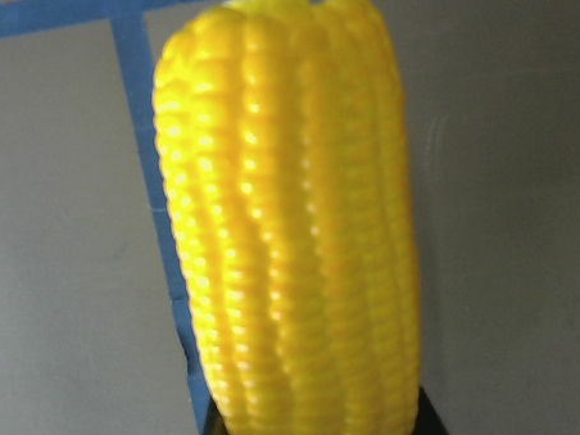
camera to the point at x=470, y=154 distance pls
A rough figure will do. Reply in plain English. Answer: 174 mm or so.
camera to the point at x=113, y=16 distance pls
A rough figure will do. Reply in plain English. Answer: 166 mm or so.
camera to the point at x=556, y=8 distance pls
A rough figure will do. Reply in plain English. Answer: 163 mm or so.
